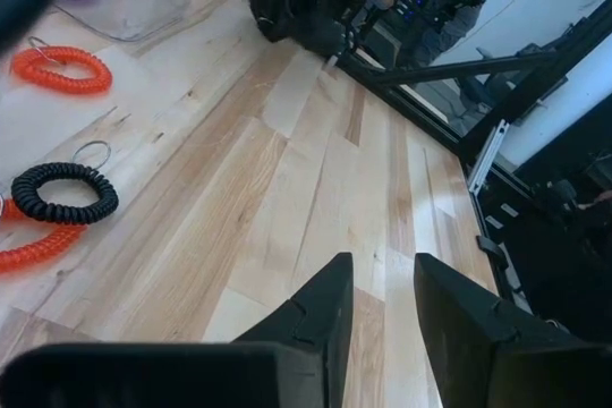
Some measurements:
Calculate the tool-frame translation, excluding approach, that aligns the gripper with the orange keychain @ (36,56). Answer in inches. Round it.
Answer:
Move 9 in to the left and 3 in up.
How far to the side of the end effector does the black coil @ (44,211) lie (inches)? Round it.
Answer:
Something like 7 in to the left.
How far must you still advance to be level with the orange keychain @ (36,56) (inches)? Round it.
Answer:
7 in forward.
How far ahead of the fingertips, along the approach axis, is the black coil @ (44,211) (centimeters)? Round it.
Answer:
About 7 cm, forward only.
